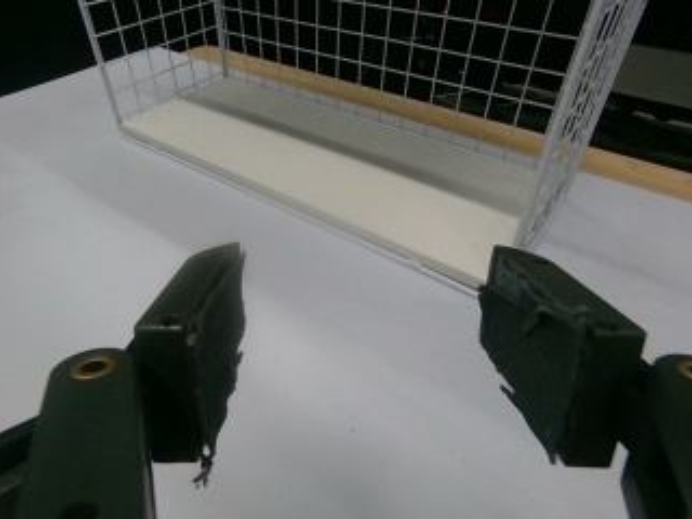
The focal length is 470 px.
[request] Estimate the distance between the camera and pixel (x=662, y=249).
[reply] 36 centimeters
[request] Tell me the distance from the viewpoint to pixel (x=504, y=143).
[reply] 47 centimeters
[request] Which is the far one, pixel (x=535, y=478) or pixel (x=156, y=139)?
[reply] pixel (x=156, y=139)
[request] Pixel (x=507, y=191): less than 16 centimeters from camera?
[reply] no
